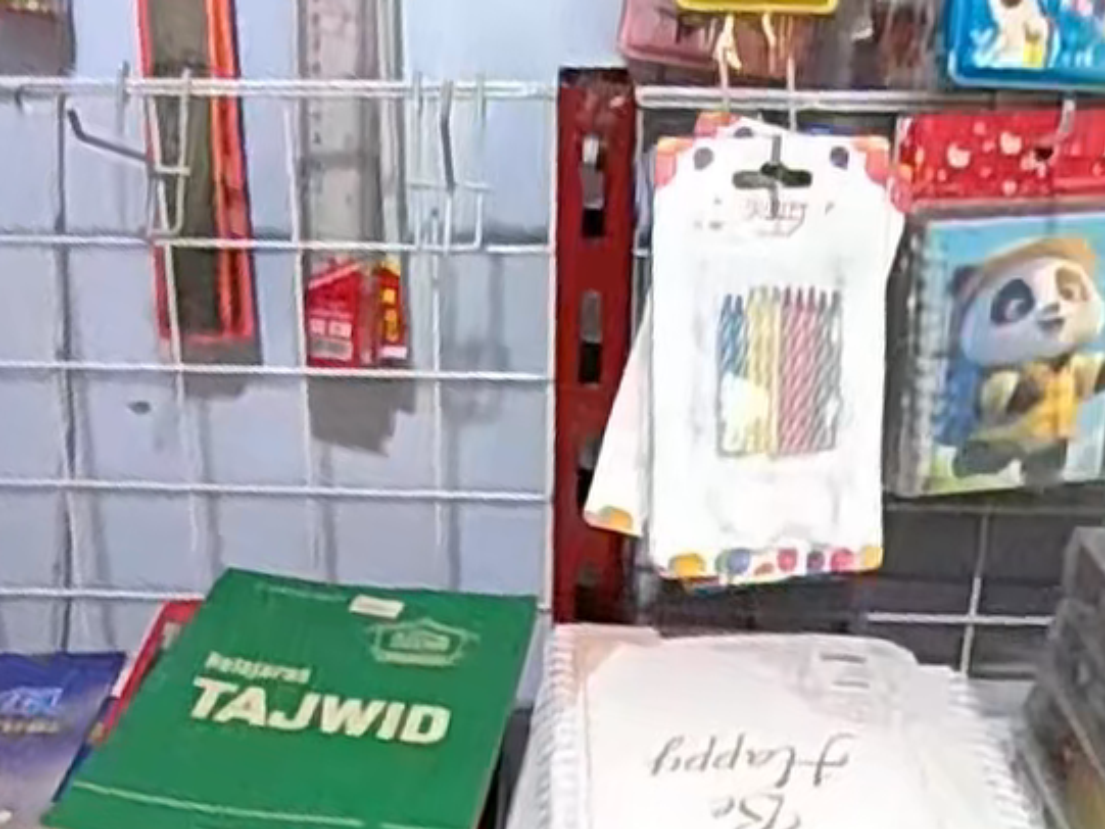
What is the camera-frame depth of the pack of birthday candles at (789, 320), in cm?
51.0
